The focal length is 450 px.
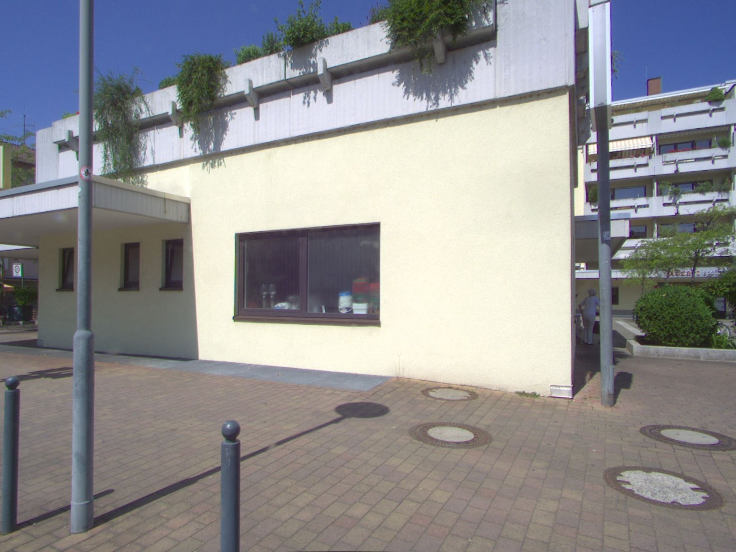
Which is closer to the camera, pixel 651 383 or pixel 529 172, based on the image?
pixel 529 172

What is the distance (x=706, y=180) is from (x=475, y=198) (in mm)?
33505

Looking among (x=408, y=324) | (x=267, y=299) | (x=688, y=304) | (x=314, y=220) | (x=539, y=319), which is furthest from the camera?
(x=688, y=304)

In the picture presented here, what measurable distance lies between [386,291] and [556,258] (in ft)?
7.97

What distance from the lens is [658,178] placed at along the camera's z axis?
32.7 metres

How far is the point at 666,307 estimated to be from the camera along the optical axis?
10636mm

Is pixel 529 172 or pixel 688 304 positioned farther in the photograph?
pixel 688 304

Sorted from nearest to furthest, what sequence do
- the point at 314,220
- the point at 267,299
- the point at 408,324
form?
the point at 408,324
the point at 314,220
the point at 267,299

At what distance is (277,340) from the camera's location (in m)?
7.83

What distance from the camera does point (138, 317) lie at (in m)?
9.34

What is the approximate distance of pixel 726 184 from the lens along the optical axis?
3044cm

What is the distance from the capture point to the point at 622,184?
34.0 m

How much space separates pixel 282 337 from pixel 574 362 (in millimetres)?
4525

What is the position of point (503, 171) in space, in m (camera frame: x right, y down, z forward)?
(1.86, -1.39, 6.40)

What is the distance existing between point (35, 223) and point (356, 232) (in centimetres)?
692

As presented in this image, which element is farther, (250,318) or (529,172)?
(250,318)

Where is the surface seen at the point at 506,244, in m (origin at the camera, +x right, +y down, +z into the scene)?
(1.89, -0.42, 6.34)

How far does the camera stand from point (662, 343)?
429 inches

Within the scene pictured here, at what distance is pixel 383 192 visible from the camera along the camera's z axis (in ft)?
23.3

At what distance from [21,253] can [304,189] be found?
13589mm

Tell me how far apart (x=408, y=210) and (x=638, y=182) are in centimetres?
3288

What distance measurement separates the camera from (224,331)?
8366mm

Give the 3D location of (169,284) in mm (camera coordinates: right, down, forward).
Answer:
(-4132, 169, 9149)
